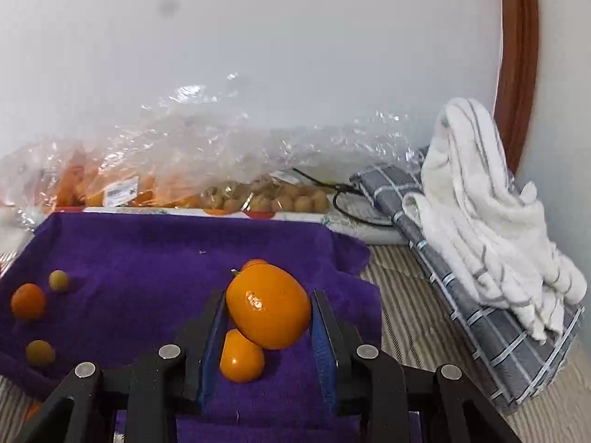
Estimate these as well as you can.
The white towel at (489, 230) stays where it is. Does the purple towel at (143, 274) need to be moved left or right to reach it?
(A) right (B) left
A
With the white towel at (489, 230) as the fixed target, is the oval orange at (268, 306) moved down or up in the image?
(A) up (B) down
A
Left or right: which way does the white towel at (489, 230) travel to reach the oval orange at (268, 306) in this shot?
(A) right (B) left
B
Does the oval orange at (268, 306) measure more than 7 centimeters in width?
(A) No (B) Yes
A
